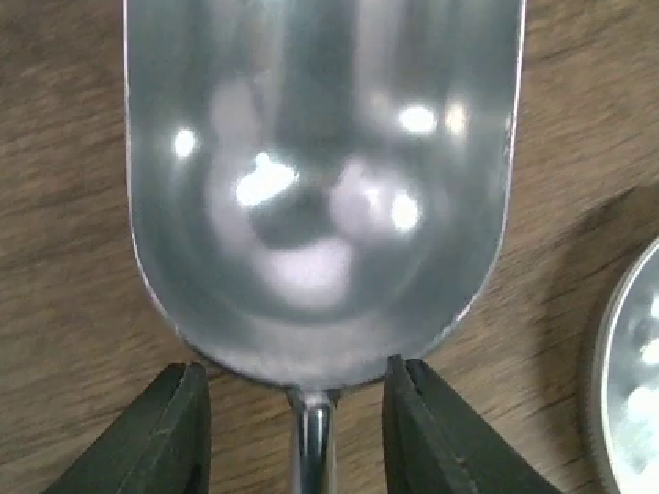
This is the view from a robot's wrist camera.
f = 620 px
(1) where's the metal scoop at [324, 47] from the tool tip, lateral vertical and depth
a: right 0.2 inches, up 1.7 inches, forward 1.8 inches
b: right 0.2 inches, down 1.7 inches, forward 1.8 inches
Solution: a
